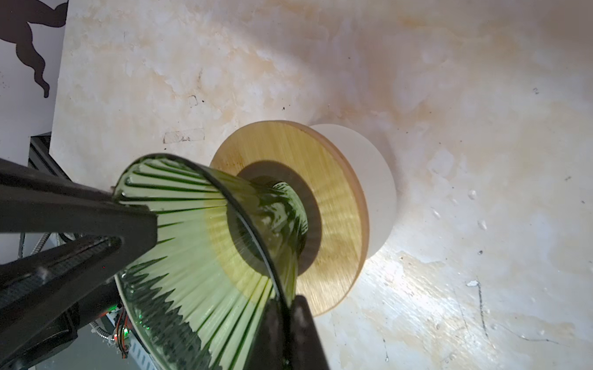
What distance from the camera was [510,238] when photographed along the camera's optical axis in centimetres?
19.6

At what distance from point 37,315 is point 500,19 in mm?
264

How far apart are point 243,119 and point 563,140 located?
233mm

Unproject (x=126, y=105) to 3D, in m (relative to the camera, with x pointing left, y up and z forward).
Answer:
(0.220, 0.097, 0.363)

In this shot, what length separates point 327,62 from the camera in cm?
22.8

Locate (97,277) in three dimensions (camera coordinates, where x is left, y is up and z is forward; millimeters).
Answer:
(81, -34, 123)

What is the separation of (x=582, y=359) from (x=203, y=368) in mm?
216

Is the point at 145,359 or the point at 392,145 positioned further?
the point at 145,359

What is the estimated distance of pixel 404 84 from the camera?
0.673 feet

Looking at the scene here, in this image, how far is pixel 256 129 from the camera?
155mm

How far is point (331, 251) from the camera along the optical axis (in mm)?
147

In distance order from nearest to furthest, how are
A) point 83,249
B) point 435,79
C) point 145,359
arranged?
point 83,249
point 435,79
point 145,359

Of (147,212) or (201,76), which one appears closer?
(147,212)

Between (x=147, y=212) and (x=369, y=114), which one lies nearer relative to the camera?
(x=147, y=212)

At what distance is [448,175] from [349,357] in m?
0.17

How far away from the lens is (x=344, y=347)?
0.27 meters

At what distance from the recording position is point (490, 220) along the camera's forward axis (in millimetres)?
199

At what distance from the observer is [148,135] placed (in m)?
0.35

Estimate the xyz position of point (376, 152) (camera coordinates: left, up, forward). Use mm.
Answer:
(-60, 24, 223)

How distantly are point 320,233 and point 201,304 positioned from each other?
72mm

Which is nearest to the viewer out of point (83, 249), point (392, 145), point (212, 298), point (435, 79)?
point (83, 249)

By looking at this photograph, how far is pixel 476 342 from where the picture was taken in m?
0.22

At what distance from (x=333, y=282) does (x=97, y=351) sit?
525mm
